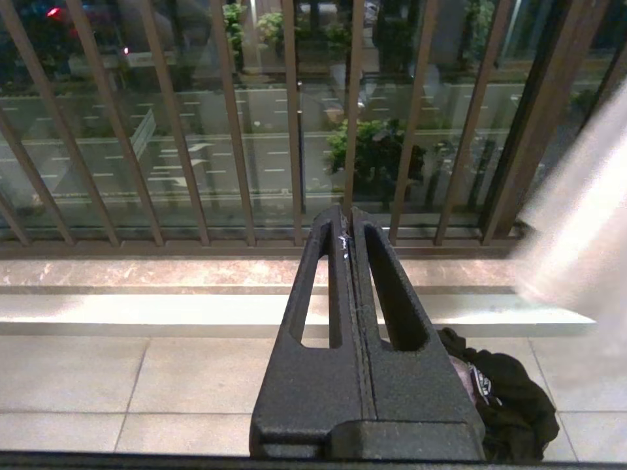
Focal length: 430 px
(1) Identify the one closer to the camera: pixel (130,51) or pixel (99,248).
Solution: pixel (130,51)
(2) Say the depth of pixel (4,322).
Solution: around 127 cm
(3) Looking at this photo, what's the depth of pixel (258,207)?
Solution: around 110 cm
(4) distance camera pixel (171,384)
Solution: around 120 cm
